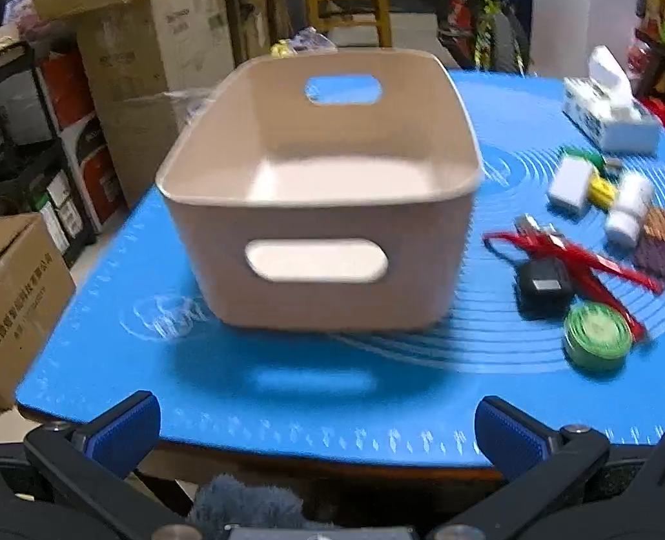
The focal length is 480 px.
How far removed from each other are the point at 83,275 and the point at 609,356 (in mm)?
1218

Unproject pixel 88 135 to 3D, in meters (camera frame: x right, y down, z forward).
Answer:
(-0.664, -0.374, 1.165)

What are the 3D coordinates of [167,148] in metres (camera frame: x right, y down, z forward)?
(-0.428, -0.319, 1.179)

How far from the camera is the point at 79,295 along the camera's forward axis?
15.52 inches

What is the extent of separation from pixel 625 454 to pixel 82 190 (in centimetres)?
136.6

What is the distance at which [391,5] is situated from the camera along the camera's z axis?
9.942ft

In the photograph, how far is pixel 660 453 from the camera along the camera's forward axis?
72mm

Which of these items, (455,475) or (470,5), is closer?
(455,475)

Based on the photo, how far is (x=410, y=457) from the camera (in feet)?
0.868

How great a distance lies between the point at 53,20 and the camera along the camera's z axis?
0.876m

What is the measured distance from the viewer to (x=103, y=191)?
1277 mm

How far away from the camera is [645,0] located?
112.6cm

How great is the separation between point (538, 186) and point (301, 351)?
316 mm

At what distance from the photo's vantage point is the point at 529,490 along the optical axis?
0.224ft

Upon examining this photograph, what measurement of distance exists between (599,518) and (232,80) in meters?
0.461

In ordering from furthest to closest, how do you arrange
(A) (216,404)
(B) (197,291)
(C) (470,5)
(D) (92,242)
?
1. (C) (470,5)
2. (D) (92,242)
3. (B) (197,291)
4. (A) (216,404)

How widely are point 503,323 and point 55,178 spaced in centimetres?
117.6

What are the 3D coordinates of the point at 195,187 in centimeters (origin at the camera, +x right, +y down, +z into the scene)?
(-10.4, -6.3, 35.3)

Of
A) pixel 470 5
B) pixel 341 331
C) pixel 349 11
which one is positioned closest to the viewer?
pixel 341 331

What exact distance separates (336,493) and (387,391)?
0.073 metres

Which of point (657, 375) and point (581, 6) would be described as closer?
point (657, 375)

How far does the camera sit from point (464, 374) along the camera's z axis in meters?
0.306

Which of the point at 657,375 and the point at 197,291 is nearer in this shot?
the point at 657,375
